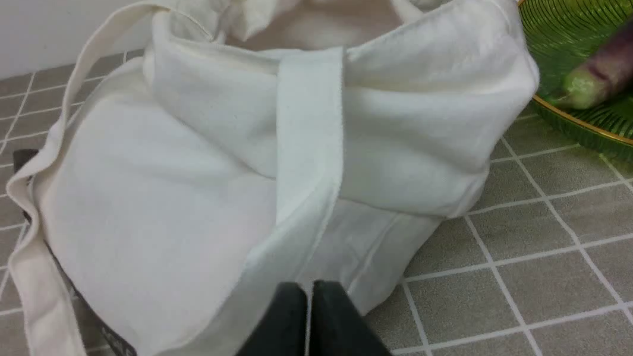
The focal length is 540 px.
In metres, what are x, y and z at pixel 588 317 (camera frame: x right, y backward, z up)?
(0.133, -0.267, -0.068)

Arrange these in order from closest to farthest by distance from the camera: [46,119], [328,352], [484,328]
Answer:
[328,352]
[484,328]
[46,119]

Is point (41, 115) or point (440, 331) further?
point (41, 115)

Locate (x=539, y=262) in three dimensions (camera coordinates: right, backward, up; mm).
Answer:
(121, -296, -46)

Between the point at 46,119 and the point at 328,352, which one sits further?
the point at 46,119

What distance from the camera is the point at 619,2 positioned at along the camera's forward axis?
1.457 feet

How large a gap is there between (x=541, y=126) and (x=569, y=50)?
0.289ft

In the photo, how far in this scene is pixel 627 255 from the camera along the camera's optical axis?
0.294 metres

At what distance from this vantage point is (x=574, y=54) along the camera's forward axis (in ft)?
1.409

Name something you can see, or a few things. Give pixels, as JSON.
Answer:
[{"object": "bag handle", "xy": [310, 134]}]

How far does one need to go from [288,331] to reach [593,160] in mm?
321

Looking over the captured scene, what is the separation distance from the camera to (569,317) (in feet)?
0.882

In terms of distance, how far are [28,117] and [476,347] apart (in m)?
0.454

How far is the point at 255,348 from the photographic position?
0.086 meters

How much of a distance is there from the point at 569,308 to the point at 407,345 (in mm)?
83

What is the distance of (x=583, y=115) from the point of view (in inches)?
14.91

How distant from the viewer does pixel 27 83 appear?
56.2 centimetres

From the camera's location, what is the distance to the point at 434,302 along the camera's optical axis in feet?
0.929
